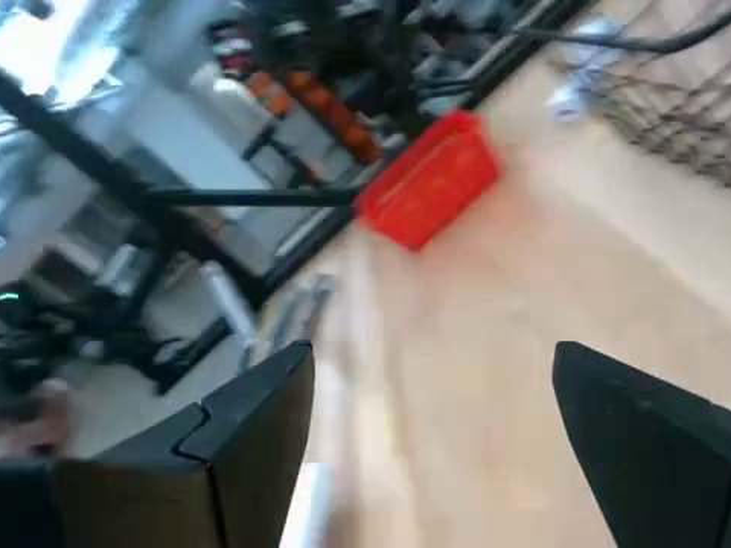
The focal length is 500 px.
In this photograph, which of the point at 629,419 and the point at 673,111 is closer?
the point at 629,419

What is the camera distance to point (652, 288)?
268mm

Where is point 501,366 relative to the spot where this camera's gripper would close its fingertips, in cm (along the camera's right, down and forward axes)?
(7.3, 4.0, 20.7)

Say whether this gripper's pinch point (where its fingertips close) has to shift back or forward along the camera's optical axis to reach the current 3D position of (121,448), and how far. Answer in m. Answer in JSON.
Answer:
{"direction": "back", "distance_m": 0.046}

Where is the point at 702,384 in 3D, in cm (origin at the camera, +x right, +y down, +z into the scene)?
(15.3, 5.0, 21.6)

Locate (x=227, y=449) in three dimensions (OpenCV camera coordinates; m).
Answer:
(-0.017, 0.022, 0.064)

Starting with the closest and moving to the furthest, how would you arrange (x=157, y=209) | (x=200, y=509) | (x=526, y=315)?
(x=200, y=509)
(x=526, y=315)
(x=157, y=209)

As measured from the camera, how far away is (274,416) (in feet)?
0.26

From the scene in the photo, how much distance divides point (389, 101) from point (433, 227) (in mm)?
266

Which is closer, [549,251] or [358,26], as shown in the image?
[549,251]

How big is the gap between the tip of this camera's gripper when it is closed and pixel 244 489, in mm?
52

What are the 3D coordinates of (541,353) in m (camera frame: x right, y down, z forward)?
(0.108, 0.049, 0.298)

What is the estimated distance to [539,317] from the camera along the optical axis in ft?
1.05

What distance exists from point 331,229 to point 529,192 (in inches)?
14.33

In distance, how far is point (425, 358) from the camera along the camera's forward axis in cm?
38.3

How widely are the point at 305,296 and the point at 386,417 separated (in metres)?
0.32

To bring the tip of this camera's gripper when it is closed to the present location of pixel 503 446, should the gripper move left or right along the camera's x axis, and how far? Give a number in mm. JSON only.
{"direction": "right", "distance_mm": 63}

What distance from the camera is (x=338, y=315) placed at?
55.3 cm

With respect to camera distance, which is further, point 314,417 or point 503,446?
point 314,417

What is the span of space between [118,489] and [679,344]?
261 mm

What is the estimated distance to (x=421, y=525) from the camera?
0.28 meters

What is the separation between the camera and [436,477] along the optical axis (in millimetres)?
297

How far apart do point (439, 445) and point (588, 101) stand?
33.2 centimetres

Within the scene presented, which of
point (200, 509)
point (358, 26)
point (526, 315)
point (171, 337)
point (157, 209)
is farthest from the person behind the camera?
point (171, 337)

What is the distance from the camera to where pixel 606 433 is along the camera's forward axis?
0.272 ft

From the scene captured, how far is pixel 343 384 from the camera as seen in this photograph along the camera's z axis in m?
0.45
